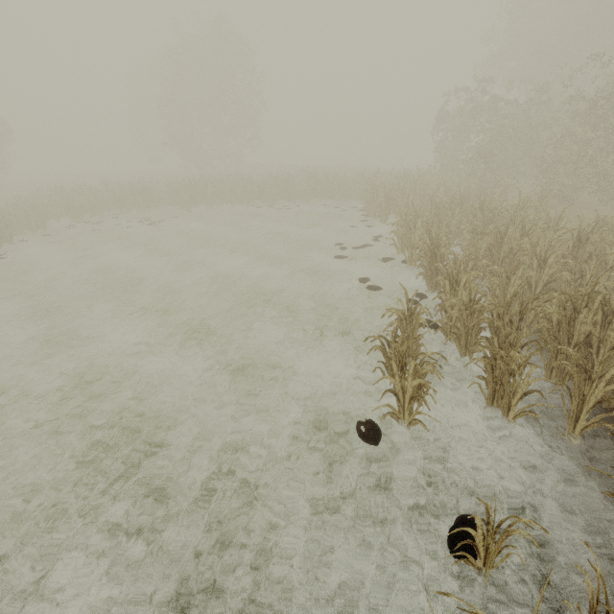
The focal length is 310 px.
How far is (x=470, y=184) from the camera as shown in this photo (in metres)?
15.1

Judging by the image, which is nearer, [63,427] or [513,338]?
[513,338]

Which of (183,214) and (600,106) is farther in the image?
(183,214)

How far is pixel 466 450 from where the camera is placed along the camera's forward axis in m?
4.57

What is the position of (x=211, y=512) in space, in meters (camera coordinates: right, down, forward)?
(-1.32, 2.84, 4.24)

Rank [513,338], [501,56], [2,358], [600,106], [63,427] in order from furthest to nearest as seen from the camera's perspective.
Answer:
[501,56], [600,106], [2,358], [63,427], [513,338]

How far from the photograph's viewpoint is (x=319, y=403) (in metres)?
5.82

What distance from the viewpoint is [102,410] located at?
602cm

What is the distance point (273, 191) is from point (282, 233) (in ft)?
18.9

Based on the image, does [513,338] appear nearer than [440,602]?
No

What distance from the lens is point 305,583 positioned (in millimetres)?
3469

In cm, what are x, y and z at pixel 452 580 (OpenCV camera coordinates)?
(156, 293, 329)

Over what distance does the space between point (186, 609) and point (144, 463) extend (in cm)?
220

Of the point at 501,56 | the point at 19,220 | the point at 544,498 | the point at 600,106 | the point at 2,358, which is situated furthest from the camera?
the point at 501,56

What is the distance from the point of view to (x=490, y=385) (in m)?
4.77

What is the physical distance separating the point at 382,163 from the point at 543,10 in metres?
25.8

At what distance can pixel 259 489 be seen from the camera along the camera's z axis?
4477 millimetres

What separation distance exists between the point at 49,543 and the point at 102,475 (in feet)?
3.06

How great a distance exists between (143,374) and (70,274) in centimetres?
828

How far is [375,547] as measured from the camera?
145 inches

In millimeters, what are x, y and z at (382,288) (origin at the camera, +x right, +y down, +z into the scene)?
(2175, -540, 8867)

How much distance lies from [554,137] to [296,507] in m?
17.6

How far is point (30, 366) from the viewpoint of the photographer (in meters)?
7.29
